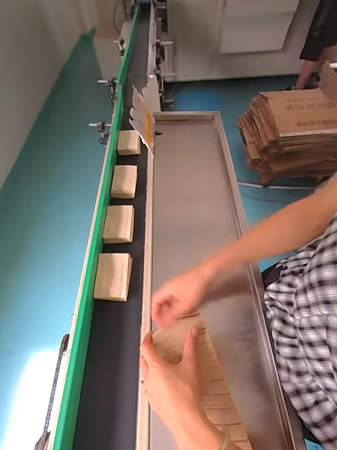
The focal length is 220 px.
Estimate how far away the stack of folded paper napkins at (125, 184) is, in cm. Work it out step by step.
Edges: (123, 165), (123, 198)
True size ≈ 10.2 cm
Size in the image = 198 - 165 = 33 px
Distance = focal length * true size / size in the image = 220 * 10.2 / 33 = 68.0 cm
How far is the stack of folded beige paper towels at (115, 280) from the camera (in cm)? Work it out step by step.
Edges: (113, 253), (113, 301)
True size ≈ 10.9 cm
Size in the image = 301 - 253 = 48 px
Distance = focal length * true size / size in the image = 220 * 10.9 / 48 = 50.0 cm
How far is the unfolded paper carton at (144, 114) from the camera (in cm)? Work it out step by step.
Edges: (156, 76), (148, 150)
True size ≈ 26.9 cm
Size in the image = sqrt((156 - 148)^2 + (150 - 76)^2) = 74 px
Distance = focal length * true size / size in the image = 220 * 26.9 / 74 = 80.0 cm
